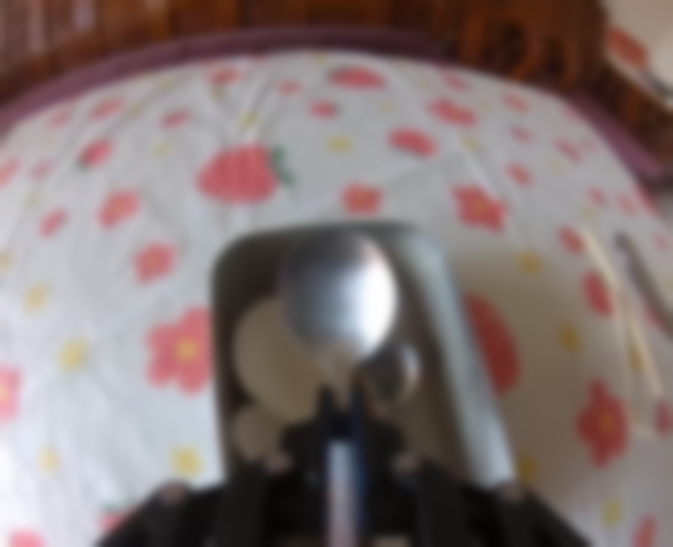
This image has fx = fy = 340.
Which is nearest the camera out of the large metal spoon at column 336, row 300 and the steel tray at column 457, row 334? The large metal spoon.
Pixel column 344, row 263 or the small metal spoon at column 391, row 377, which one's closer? Pixel column 344, row 263.
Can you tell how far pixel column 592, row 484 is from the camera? Approx. 15.3 cm.
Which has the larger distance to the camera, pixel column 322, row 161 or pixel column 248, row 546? Pixel column 322, row 161.
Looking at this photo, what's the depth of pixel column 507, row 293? Approx. 23.4 cm.
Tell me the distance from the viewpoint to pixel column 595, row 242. Approx. 28.1 cm.
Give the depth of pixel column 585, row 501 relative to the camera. Approx. 14.7 cm.
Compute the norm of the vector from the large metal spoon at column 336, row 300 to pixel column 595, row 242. Approx. 31.8 cm.
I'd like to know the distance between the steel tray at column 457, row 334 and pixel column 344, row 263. Approx. 7.8 cm.
